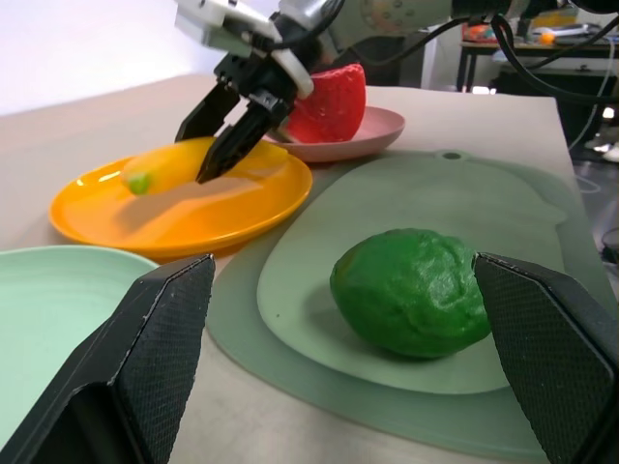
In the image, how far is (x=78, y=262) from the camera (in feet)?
0.730

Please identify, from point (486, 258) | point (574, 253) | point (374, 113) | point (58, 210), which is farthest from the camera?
point (374, 113)

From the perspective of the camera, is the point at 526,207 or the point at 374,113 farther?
the point at 374,113

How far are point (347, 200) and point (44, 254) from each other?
209 mm

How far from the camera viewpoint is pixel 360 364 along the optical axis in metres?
0.165

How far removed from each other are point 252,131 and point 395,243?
0.179m

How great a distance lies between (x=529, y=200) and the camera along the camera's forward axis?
29.6cm

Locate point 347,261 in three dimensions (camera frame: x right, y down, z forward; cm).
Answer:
(1.6, 1.2, 16.1)

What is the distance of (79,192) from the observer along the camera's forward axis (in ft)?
0.993

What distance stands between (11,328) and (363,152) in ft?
1.012

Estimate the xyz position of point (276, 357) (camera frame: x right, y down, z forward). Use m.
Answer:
(-0.015, 0.056, 0.172)

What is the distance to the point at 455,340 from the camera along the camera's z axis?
0.145 metres

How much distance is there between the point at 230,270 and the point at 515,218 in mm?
202

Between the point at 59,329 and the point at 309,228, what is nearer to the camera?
the point at 59,329

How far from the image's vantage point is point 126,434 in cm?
6.1

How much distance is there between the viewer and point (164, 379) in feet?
0.232

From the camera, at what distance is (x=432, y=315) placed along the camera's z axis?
0.466 ft

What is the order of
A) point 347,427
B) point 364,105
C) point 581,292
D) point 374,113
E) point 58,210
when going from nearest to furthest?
1. point 581,292
2. point 347,427
3. point 58,210
4. point 364,105
5. point 374,113

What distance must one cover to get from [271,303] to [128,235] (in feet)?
0.425

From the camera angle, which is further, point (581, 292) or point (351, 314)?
point (351, 314)

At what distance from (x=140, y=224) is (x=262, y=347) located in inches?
6.16

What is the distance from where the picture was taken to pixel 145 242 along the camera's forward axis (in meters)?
0.258

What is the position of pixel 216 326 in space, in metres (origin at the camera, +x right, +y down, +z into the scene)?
(-0.046, 0.046, 0.189)
